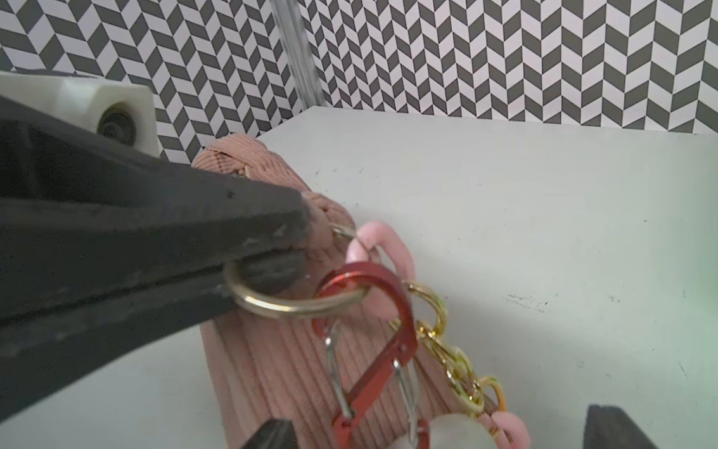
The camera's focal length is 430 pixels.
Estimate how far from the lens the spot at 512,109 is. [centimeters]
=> approximately 52.3 cm
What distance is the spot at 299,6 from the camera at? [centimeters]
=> approximately 66.6 cm
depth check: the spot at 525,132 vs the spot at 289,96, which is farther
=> the spot at 289,96
